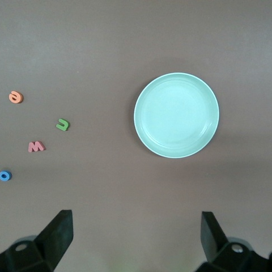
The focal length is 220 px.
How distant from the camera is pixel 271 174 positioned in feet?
1.819

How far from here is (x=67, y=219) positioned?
14.2 cm

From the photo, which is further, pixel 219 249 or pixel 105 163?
pixel 105 163

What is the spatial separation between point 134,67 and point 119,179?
0.278m

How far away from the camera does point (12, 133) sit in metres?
0.540

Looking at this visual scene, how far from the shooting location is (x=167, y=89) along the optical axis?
505 millimetres

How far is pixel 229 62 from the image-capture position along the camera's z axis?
0.496 metres

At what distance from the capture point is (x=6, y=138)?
54.2 cm

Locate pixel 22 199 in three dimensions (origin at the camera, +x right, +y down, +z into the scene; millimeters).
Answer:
(-290, 163, 579)

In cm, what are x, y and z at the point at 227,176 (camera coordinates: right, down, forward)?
(24.0, 10.8, 55.7)

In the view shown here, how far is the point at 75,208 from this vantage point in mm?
584

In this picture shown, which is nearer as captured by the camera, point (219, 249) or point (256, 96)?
point (219, 249)

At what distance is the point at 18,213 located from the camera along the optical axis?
588 millimetres

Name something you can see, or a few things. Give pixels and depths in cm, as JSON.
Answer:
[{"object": "green plate", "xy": [176, 115], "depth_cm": 51.9}]

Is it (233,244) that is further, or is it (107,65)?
(107,65)

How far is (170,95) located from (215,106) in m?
0.109

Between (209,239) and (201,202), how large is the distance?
1.591 ft

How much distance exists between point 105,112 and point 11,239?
16.91 inches
